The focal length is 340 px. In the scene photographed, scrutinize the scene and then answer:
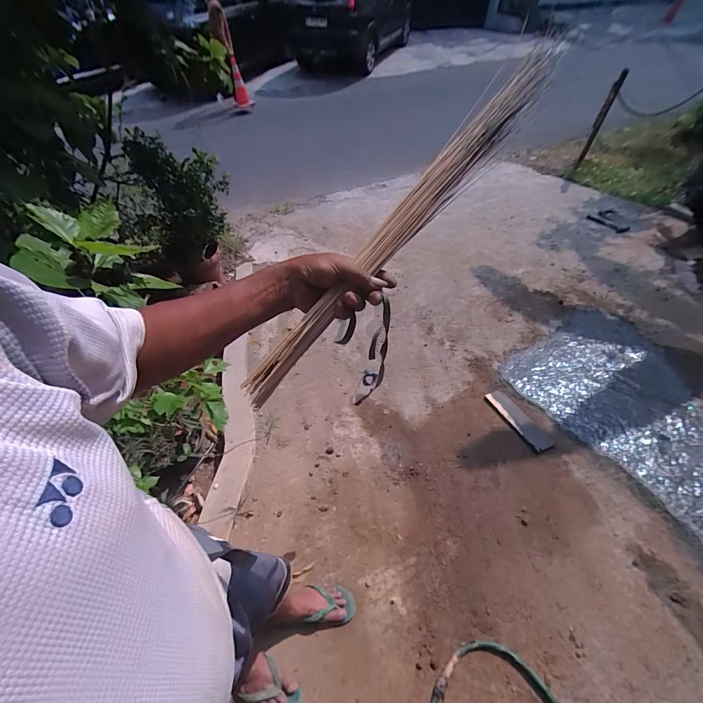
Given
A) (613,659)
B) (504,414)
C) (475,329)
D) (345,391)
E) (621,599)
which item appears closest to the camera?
(613,659)

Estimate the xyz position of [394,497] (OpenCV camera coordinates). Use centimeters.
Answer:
(16.9, 58.0, 136.5)

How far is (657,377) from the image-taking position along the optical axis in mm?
1663

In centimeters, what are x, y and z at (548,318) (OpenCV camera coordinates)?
(115.7, -19.3, 202.3)

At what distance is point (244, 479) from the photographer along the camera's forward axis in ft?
4.77

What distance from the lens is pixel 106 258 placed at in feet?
1.94

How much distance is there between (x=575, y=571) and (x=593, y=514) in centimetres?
22.4

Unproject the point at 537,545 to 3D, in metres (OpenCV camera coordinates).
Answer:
(0.641, 0.669, 1.188)

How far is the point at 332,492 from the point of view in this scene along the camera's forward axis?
1.42m

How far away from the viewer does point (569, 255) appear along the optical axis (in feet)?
7.95

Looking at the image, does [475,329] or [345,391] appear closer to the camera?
[345,391]

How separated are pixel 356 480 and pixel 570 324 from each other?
1.51 m

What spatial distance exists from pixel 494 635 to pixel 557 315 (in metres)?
1.67

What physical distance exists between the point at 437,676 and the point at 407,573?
0.26 m

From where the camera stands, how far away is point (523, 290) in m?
2.25

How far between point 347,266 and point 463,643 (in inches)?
46.14

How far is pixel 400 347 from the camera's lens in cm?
202.4

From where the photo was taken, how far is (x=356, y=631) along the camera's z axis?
1.06 metres

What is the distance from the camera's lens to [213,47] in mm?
2054

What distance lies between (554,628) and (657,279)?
2.12 metres

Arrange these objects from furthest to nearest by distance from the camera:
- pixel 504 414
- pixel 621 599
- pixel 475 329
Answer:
pixel 475 329, pixel 504 414, pixel 621 599

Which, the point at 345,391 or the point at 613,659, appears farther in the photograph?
the point at 345,391

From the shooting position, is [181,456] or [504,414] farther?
[504,414]
